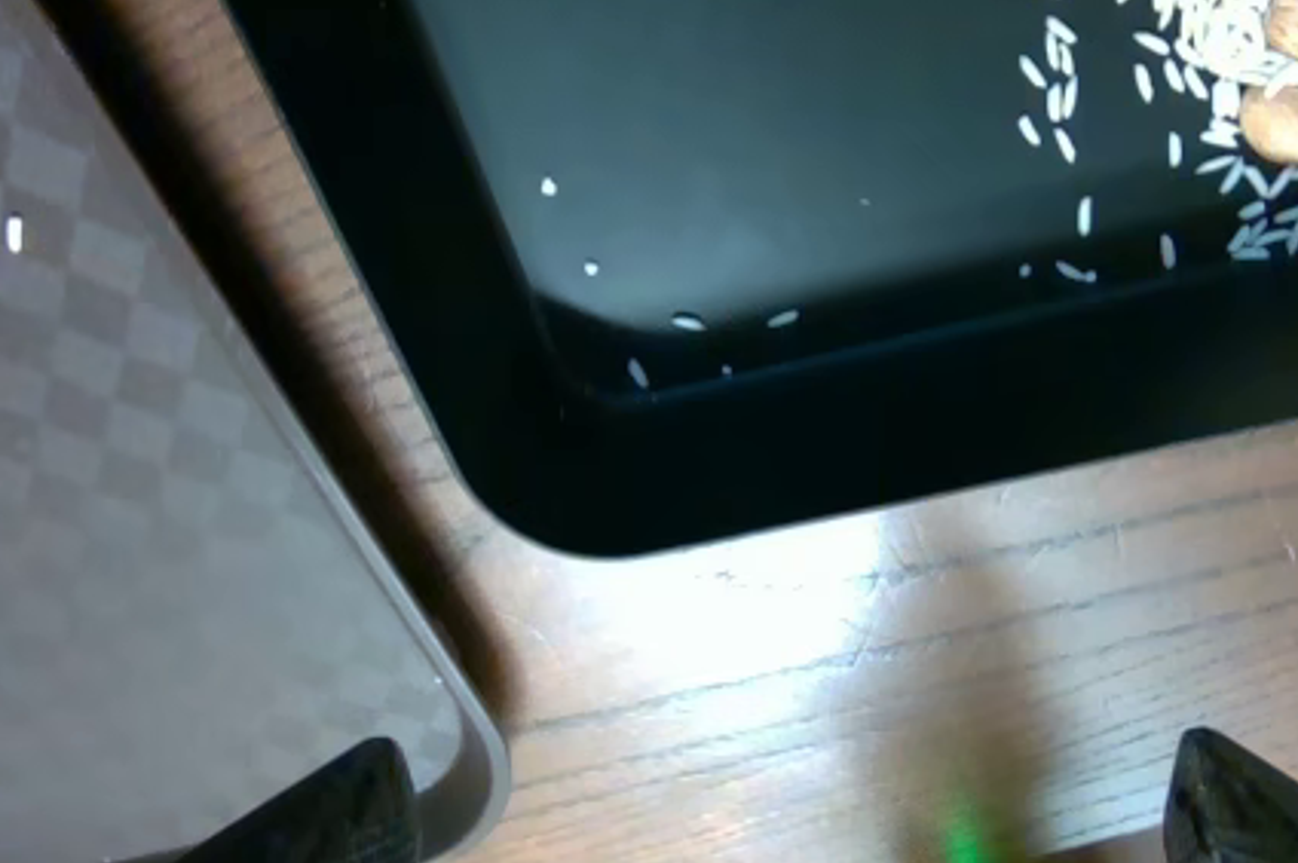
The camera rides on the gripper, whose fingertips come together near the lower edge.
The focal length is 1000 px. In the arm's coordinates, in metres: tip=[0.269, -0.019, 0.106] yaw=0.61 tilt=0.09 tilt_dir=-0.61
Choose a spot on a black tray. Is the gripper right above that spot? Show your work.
Black tray: pixel (592, 62)
Where the gripper would land: (755, 338)
Offset right in the picture ≈ -0.028 m
Offset up in the picture ≈ 0.052 m
Picture right, in the arm's axes = (cos(yaw), sin(yaw)) = (cos(0.61), sin(0.61)) = (0.820, 0.573)
Picture up, in the arm's axes = (-sin(yaw), cos(yaw)) = (-0.573, 0.820)
Move = offset right × picture right + offset up × picture up = -0.028 × (0.820, 0.573) + 0.052 × (-0.573, 0.820) = (-0.053, 0.027) m
New position = tip + move = (0.269, -0.019) + (-0.053, 0.027) = (0.216, 0.008) m
Distance to move = √((-0.053)² + 0.027²) = 0.059 m
Lined up (within 0.02 m)? 0.059 ≥ 0.02, so no
